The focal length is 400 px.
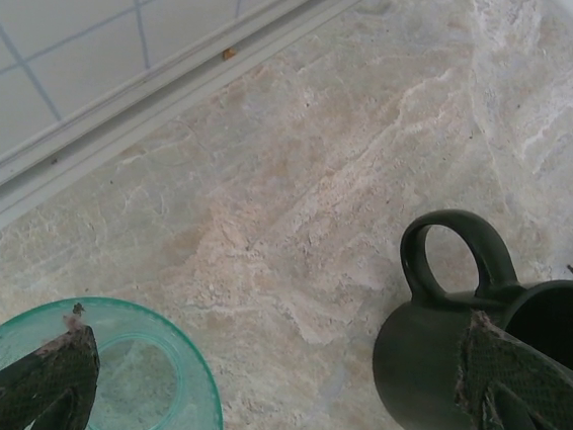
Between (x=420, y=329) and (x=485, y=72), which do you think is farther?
(x=485, y=72)

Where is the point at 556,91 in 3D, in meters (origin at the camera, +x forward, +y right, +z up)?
(0.316, 0.214, 0.098)

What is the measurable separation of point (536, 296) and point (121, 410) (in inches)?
7.63

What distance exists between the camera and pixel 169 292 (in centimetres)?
21.1

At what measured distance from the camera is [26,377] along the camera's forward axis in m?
0.07

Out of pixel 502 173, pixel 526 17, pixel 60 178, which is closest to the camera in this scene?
pixel 60 178

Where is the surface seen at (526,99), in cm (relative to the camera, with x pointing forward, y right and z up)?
(30.7, 18.5, 8.9)

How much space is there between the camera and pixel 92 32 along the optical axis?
0.700 feet

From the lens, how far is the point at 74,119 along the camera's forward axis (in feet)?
0.84

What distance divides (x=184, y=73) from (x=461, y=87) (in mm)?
200

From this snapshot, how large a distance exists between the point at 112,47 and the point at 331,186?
15.8 centimetres

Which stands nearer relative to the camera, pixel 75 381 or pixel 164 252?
pixel 75 381

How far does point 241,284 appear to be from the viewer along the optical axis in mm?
221

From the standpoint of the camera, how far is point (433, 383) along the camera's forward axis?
170mm

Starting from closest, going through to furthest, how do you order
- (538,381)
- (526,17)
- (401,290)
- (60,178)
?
1. (538,381)
2. (60,178)
3. (401,290)
4. (526,17)

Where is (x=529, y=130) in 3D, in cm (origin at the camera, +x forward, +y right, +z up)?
(30.0, 18.3, 6.4)

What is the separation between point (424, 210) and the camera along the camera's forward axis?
0.855 feet

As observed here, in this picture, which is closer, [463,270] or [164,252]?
[164,252]

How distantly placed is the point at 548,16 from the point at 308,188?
273 mm

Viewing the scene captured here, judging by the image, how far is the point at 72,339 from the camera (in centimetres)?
8.4

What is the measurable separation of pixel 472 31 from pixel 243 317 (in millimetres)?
279

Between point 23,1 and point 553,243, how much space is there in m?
0.34

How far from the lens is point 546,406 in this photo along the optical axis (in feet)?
0.23
